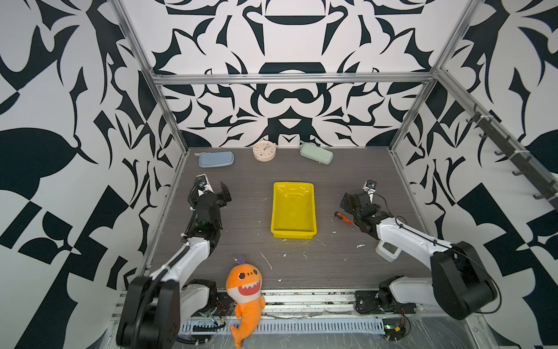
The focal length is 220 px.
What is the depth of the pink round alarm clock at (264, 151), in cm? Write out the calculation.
Edge pixels: (252, 151), (276, 151)
Physical size ≈ 13.1 cm
Size in the image = 276 - 252 = 24 px
Distance from the camera = focal length · physical size / size in the image = 220 · 13.1 / 24 = 120.1 cm
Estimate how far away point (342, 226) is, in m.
0.942
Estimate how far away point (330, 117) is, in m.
1.141
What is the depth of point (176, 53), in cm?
88.1
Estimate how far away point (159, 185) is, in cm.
104.6
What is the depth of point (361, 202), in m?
0.692
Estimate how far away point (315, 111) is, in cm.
111.4
